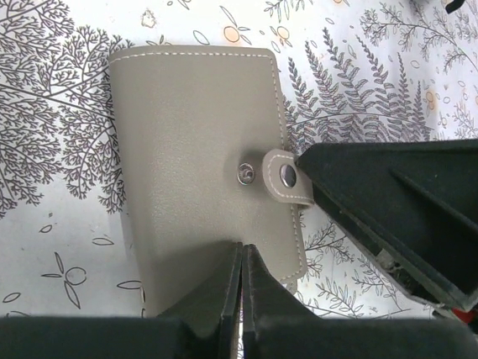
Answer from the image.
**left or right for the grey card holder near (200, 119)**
The answer is left.

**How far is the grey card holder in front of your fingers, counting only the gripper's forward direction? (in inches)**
The grey card holder: 1.5 in.

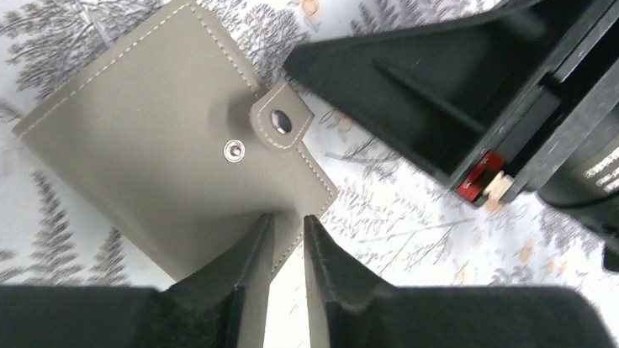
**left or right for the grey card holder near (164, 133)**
The answer is left.

